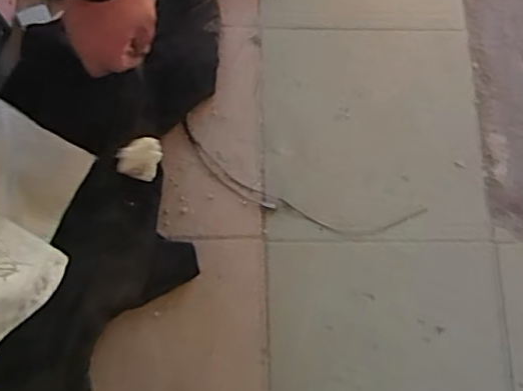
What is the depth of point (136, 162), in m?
0.771
